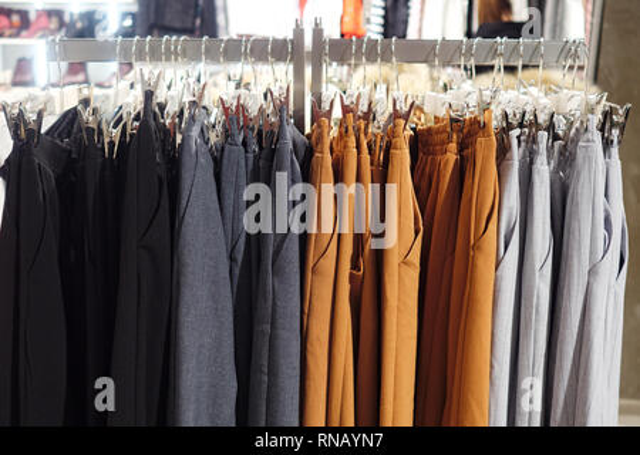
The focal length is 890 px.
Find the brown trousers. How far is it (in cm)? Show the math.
Position in the image: (472, 282)
Endpoints: (464, 424), (487, 111)
Size in the image = sqrt((487 - 464)**2 + (424 - 111)**2) = 314 px
Actual size ~ 60.2 cm
Depth = focal length * actual size / size in the image = 890 * 60.2 / 314 = 170.6 cm
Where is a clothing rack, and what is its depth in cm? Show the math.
Position in the image: (316, 53)
Endpoints: (47, 53), (585, 53)
Size in the image = 585 - 47 = 538 px
Actual size ~ 113.5 cm
Depth = focal length * actual size / size in the image = 890 * 113.5 / 538 = 187.8 cm
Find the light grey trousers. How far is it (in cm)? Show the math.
Position in the image: (580, 290)
Endpoints: (572, 424), (592, 117)
Size in the image = sqrt((592 - 572)**2 + (424 - 117)**2) = 308 px
Actual size ~ 59.6 cm
Depth = focal length * actual size / size in the image = 890 * 59.6 / 308 = 172.2 cm
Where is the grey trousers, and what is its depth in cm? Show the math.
Position in the image: (276, 306)
Endpoints: (273, 425), (282, 110)
Size in the image = sqrt((282 - 273)**2 + (425 - 110)**2) = 315 px
Actual size ~ 60.7 cm
Depth = focal length * actual size / size in the image = 890 * 60.7 / 315 = 171.5 cm
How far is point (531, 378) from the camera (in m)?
1.742
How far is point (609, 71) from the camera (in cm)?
231.9
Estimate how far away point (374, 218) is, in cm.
174.4
